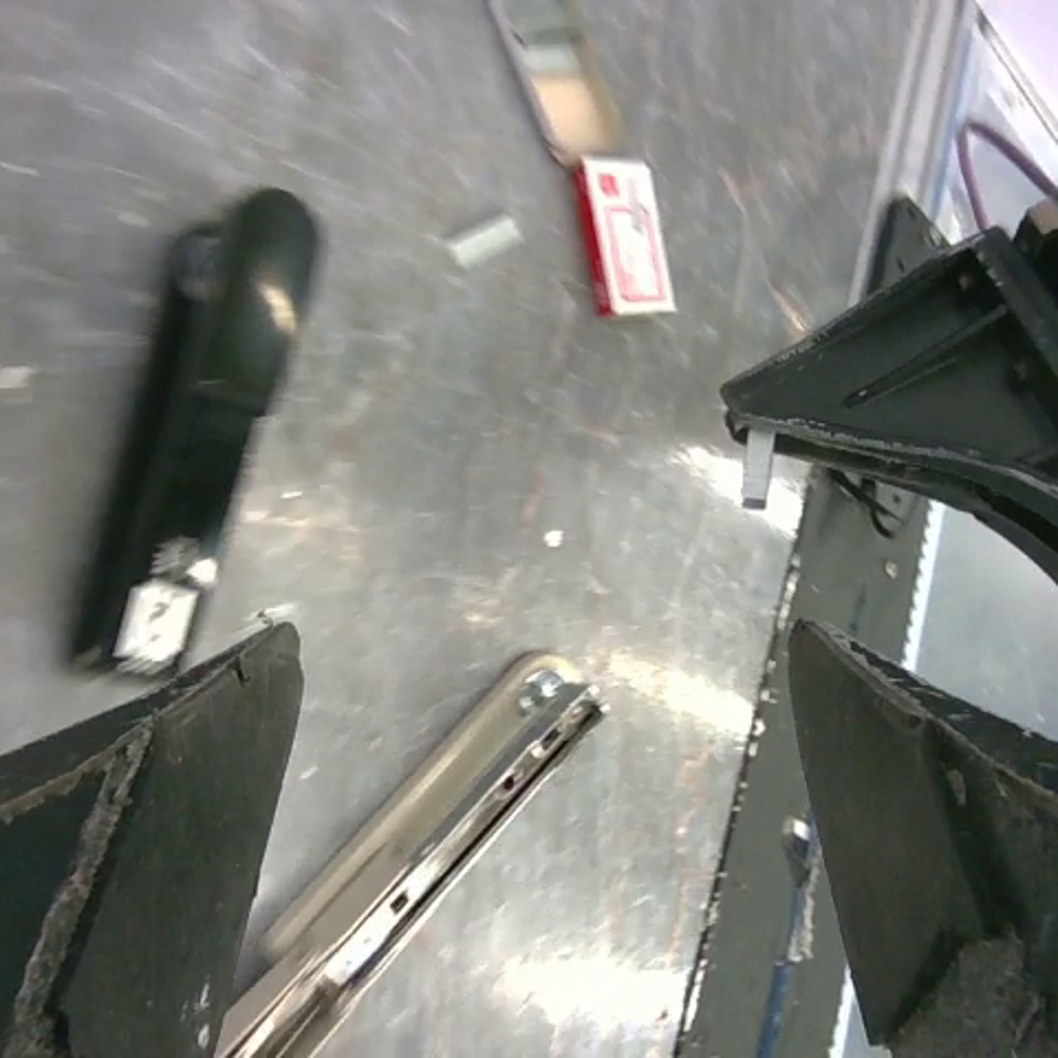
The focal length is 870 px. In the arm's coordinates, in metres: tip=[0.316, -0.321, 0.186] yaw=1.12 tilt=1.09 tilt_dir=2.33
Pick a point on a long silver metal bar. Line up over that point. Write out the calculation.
Long silver metal bar: pixel (347, 926)
Spot straight below the gripper: (255, 638)
Gap right in the image ≈ 0.026 m
Gap up in the image ≈ -0.094 m
Image right, in the arm's axes = (cos(yaw), sin(yaw)) = (cos(1.12), sin(1.12)) = (0.436, 0.900)
Image up, in the arm's axes = (-sin(yaw), cos(yaw)) = (-0.900, 0.436)
Move = gap right × image right + gap up × image up = 0.026 × (0.436, 0.900) + (-0.094) × (-0.900, 0.436) = (0.096, -0.018) m
Goal = tip + move = (0.316, -0.321) + (0.096, -0.018) = (0.412, -0.339) m
Length of the move = √(0.096² + (-0.018)²) = 0.098 m
Already lined up (within 0.02 m)? 0.098 ≥ 0.02, so no
